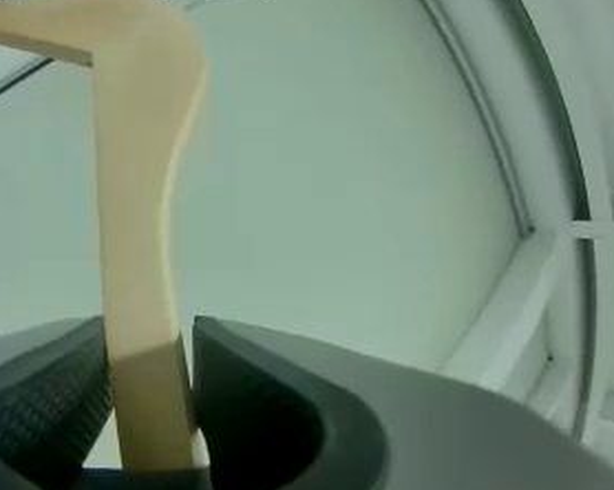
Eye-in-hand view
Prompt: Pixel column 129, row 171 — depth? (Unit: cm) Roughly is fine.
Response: 9 cm.

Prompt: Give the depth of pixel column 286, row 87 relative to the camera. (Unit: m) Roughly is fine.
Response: 0.84 m.

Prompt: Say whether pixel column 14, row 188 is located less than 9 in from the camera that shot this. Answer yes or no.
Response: No.

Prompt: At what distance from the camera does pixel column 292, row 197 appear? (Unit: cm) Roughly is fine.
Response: 89 cm.

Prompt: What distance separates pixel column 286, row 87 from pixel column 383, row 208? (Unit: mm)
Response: 474 mm.

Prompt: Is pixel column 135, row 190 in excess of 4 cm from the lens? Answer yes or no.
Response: Yes.

